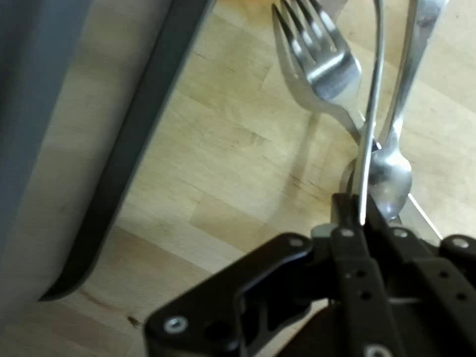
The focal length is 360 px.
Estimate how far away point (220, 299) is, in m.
0.093
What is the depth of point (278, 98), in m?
0.205
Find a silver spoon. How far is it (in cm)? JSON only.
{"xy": [390, 167], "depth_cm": 20.8}
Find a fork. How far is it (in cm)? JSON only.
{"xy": [320, 50], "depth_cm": 18.9}
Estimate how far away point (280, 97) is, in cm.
20.5
